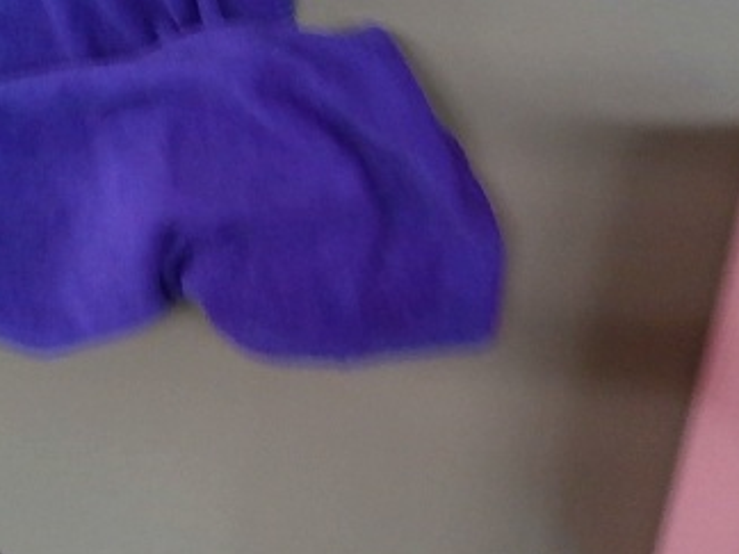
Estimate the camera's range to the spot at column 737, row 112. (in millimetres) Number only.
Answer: 359
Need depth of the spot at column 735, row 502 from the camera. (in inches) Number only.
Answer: 13.8
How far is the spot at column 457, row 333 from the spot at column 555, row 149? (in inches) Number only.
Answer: 3.5
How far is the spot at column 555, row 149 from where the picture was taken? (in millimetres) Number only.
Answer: 364
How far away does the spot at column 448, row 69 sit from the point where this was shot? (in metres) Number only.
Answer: 0.352
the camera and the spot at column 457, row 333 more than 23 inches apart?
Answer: nope
